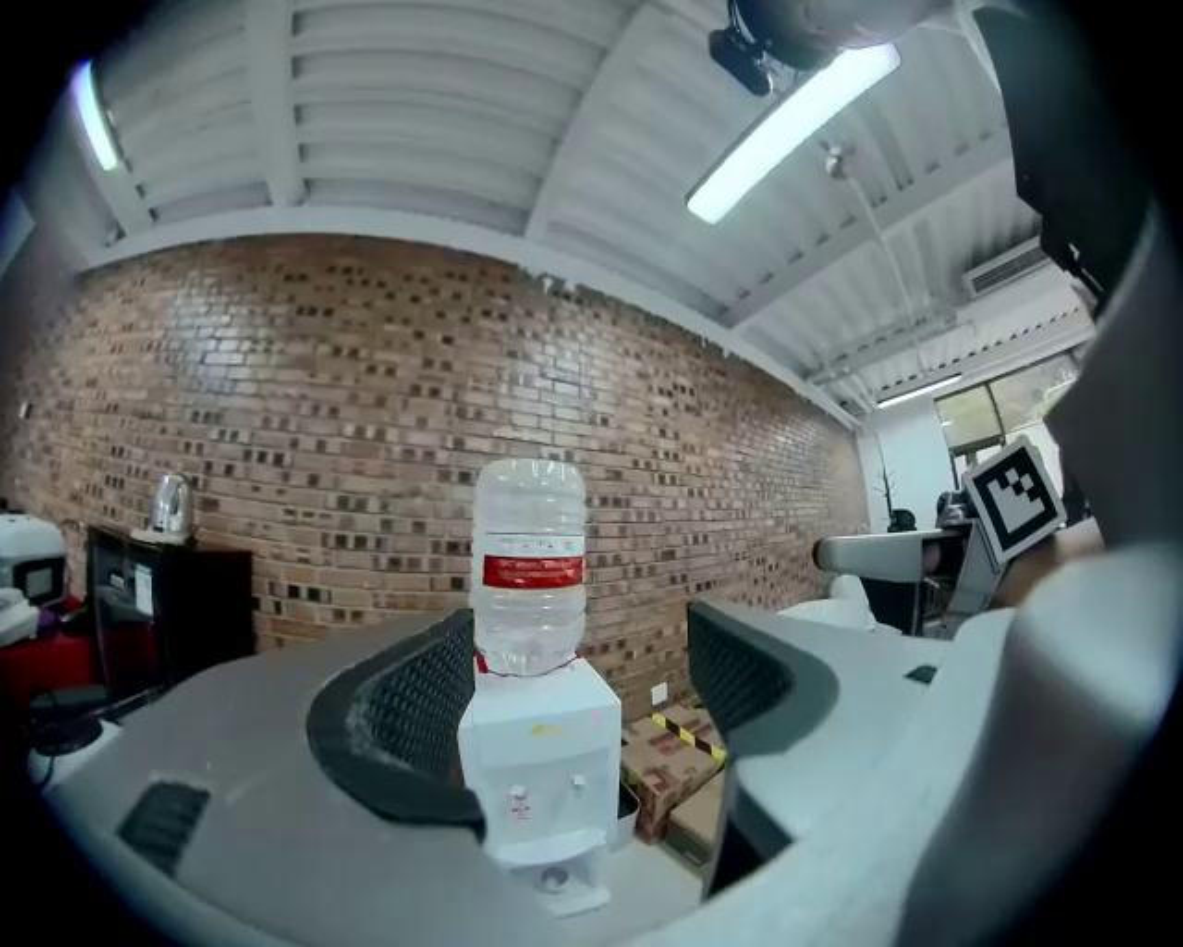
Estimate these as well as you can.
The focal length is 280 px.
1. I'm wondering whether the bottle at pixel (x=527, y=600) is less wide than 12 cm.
no
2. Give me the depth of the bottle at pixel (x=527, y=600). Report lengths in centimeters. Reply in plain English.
46.1 cm or so.
